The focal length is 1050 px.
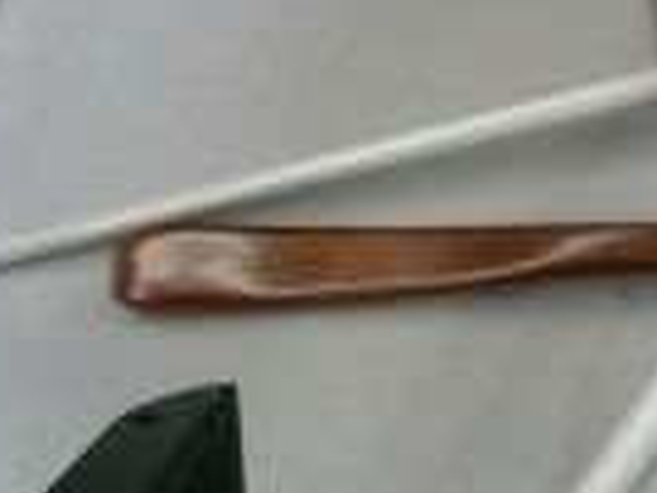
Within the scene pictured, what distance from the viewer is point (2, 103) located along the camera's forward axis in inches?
8.83

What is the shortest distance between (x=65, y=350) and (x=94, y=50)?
0.062m

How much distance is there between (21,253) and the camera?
0.688ft

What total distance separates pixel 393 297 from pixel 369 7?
0.200ft

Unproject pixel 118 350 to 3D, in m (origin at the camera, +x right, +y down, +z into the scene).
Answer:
(-0.037, 0.019, 0.199)

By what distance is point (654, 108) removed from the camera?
19.1 cm

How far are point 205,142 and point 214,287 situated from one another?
0.102 feet

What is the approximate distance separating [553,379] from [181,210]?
7.7 centimetres

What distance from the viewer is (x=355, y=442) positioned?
181 millimetres

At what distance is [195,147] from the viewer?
0.690 ft

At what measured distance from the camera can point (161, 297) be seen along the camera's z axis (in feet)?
0.643

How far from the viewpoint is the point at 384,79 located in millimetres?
206

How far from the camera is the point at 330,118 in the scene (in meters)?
0.206

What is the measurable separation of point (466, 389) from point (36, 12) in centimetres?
11.9

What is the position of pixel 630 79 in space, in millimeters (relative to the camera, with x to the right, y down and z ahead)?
(55, -31, 191)

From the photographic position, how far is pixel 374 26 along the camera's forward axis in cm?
21.1

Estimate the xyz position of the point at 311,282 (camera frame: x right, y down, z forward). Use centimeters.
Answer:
(-0.2, 0.7, 19.0)
